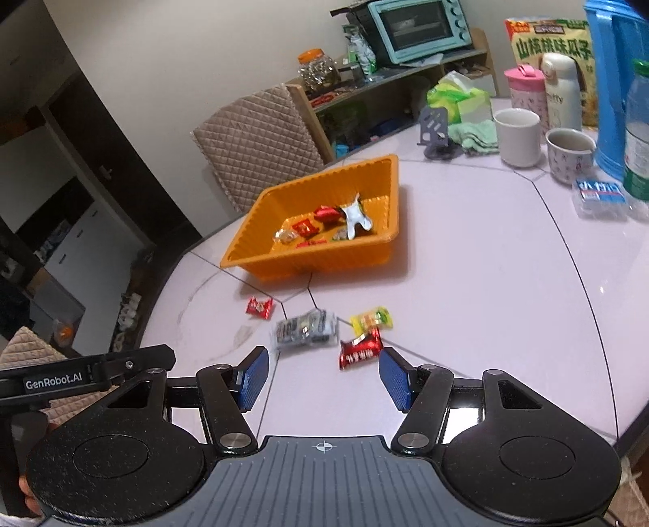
Q1. What's the z-distance of pixel (129, 131) from the camera?
A1. Approx. 110.3 cm

Q2. Please estimate how far pixel (394, 281) lies from pixel (129, 131).
A2. Approx. 143.8 cm

Q3. What's the difference between how far pixel (205, 318) is and how far pixel (394, 281) is from the camera?
A3. Approx. 11.5 cm

Q4. Distance from camera to pixel (407, 78) minus distance to pixel (476, 167): what is it?
A4. Approx. 66.8 cm

Q5. which one closer to camera, pixel (495, 268) or pixel (86, 187)?
A5. Pixel (495, 268)

